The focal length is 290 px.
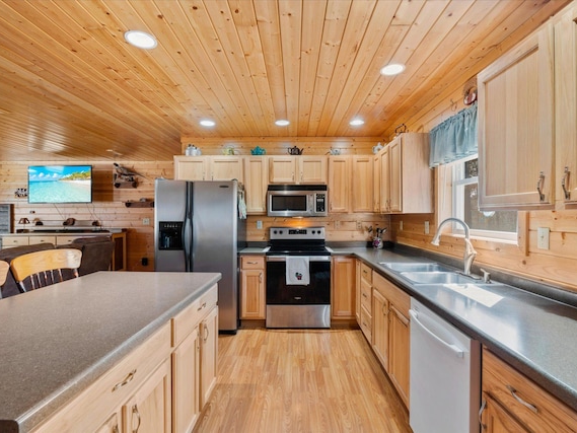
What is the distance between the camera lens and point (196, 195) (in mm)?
3284

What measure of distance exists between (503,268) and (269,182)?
8.49 feet

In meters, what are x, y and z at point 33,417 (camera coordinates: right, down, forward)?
(-0.53, 0.42, 0.59)

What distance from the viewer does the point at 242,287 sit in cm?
343

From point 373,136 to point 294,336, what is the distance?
112 inches

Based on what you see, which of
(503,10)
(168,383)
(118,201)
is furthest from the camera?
(118,201)

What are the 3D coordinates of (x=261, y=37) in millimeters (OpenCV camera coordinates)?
(-174, -1127, 1829)

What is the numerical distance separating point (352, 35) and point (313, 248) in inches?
98.6

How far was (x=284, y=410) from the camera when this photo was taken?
2.04 meters

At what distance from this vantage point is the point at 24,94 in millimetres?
2727

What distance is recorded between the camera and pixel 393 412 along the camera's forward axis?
2.03 m

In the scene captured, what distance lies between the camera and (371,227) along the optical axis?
4043 millimetres

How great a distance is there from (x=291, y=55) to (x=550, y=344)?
6.74 ft

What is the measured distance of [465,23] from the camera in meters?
1.73

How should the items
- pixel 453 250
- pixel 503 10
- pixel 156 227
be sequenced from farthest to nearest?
1. pixel 156 227
2. pixel 453 250
3. pixel 503 10

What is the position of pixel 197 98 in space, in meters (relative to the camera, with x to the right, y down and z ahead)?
(-0.89, -1.14, 2.80)

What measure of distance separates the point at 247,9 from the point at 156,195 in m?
2.30

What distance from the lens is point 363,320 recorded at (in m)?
3.05

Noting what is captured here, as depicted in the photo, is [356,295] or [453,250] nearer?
[453,250]

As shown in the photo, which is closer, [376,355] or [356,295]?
[376,355]

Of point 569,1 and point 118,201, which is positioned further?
point 118,201

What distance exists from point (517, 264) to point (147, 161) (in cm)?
631

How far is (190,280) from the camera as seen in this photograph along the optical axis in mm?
1813
